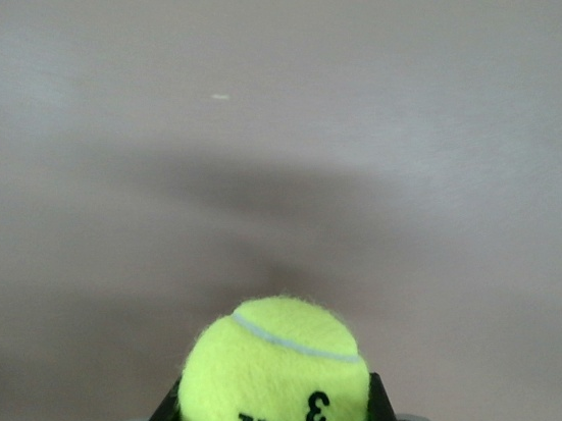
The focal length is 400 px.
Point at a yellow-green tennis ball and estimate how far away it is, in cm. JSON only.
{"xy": [274, 387], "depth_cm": 11.7}
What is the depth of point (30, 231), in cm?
32.9
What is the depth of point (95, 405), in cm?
35.3
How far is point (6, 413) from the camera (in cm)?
36.4
